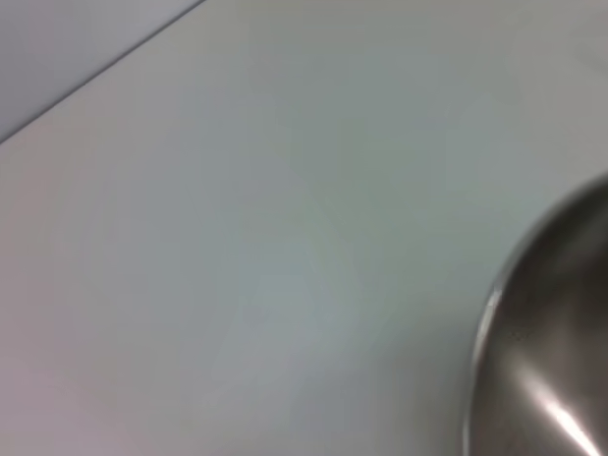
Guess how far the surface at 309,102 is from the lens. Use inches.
13.5 in
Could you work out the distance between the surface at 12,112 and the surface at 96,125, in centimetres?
4.4 cm
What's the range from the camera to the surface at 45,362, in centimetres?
28.3 cm
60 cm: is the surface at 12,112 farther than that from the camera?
no
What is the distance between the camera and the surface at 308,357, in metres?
0.280 m
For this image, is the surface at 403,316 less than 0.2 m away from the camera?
no
